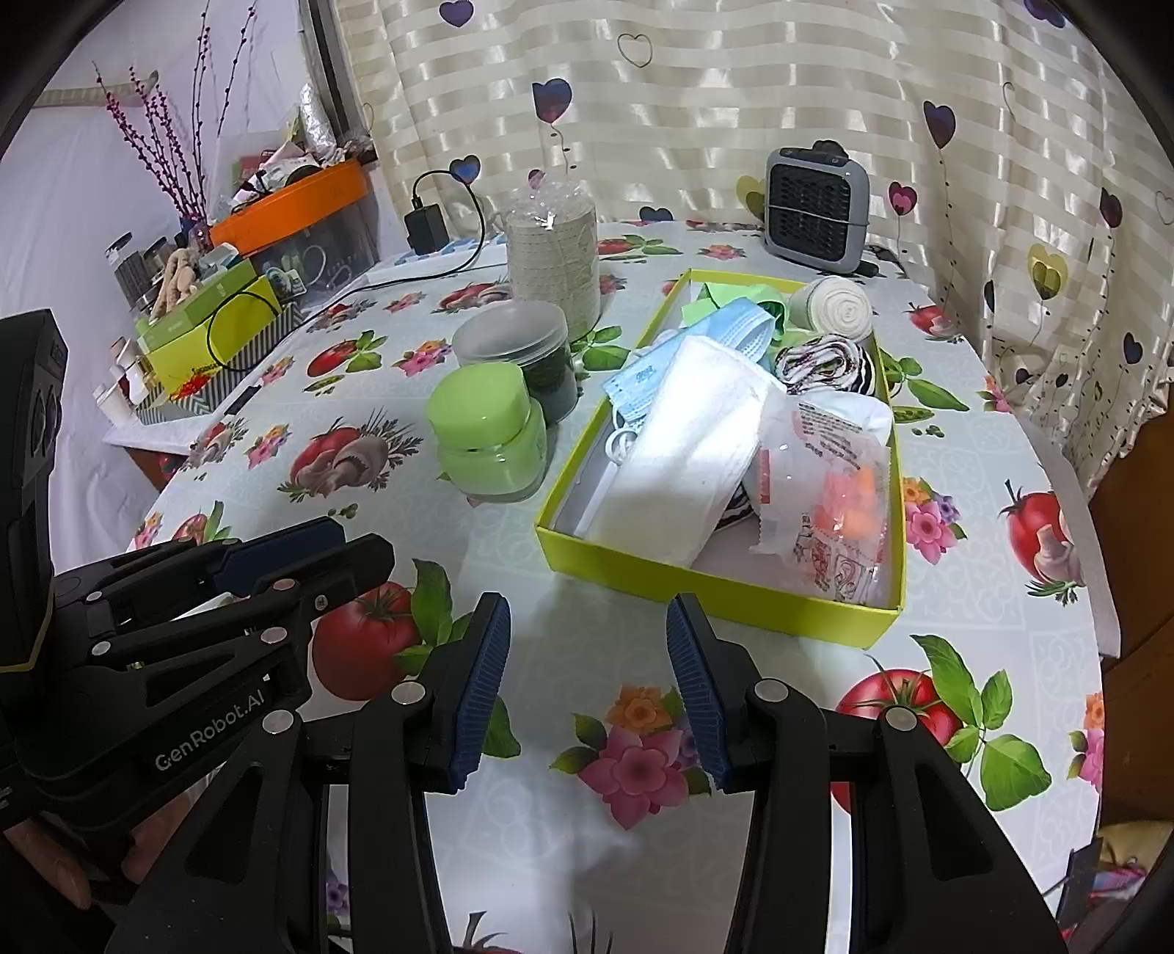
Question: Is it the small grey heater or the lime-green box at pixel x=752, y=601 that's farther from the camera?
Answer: the small grey heater

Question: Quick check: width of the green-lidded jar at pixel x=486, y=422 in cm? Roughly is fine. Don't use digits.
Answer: six centimetres

